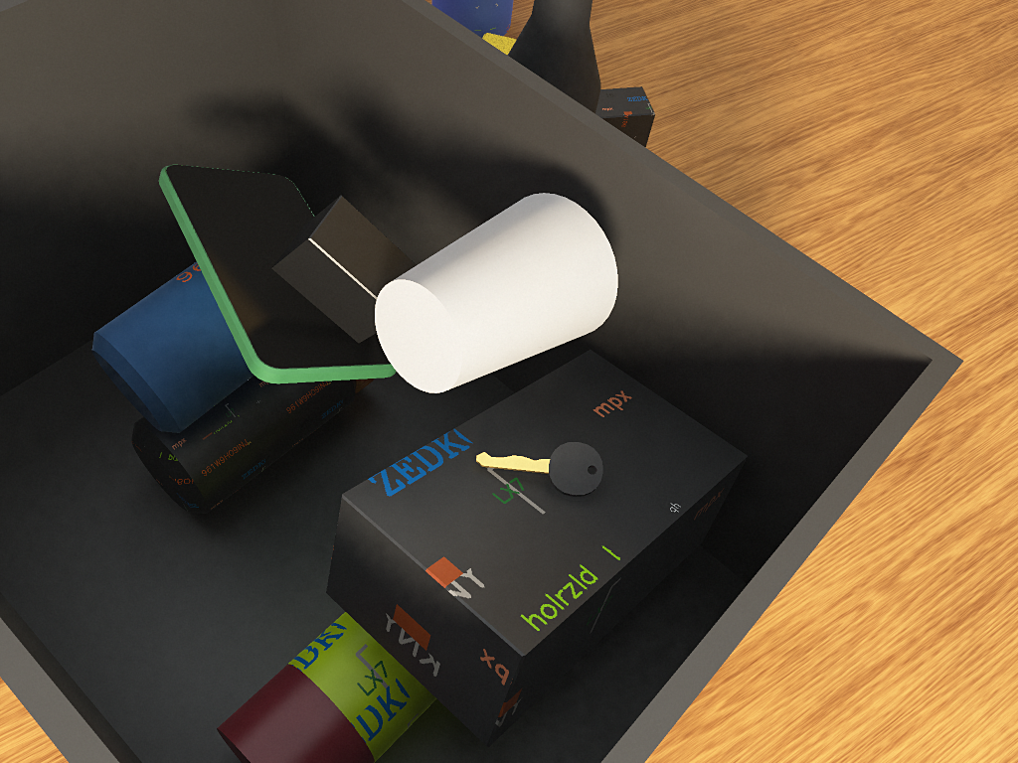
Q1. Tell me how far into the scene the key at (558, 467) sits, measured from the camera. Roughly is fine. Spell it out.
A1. forty centimetres

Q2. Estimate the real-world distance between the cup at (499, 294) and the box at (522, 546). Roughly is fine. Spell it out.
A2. ten centimetres

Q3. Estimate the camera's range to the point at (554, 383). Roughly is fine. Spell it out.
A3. forty-five centimetres

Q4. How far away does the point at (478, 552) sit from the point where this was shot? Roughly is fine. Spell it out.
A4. thirty-six centimetres

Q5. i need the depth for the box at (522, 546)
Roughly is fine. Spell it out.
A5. thirty-seven centimetres

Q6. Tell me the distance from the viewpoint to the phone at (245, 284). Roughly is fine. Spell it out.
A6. forty centimetres

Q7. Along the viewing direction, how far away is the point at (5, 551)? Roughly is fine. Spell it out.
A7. forty-nine centimetres

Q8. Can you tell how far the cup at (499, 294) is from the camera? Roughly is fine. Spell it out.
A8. thirty-five centimetres

